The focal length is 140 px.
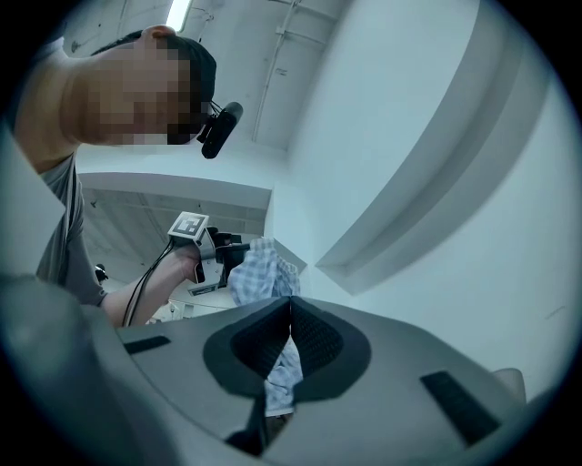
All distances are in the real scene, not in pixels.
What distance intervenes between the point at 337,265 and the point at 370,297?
0.21 metres

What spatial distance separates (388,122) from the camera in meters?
0.22

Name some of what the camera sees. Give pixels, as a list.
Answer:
- hanging cloth (261, 278)

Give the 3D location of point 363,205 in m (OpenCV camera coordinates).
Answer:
(0.183, -0.073, 0.329)

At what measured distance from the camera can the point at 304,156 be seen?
793 mm

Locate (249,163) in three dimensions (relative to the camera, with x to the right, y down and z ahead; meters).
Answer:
(-0.370, -0.610, 1.100)

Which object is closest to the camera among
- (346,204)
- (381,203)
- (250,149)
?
(381,203)

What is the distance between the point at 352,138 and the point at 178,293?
18.718 ft

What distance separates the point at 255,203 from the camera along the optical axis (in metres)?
1.06

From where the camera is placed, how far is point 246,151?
4.029ft

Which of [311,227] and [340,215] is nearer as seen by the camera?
[340,215]

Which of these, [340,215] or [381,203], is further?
[340,215]

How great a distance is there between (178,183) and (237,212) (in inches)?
59.47

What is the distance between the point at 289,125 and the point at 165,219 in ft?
8.98

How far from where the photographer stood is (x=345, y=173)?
38.7cm

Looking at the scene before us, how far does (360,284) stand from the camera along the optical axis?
472 millimetres

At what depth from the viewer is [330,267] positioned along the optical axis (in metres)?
0.60

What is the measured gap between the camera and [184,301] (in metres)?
3.61
